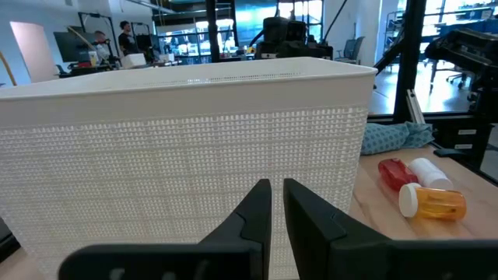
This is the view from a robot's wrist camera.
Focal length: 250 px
Operator: Sideways distance, fingertips to the white cap at column 408, row 201?
Robot: 214 mm to the right
Operator: How far must I translate sideways so my jaws align with the red bottle at column 397, row 175?
Robot: 233 mm to the right
Operator: What is the forward (approach-axis) distance from the jaw tips to the white cap at column 408, row 201?
Robot: 210 mm
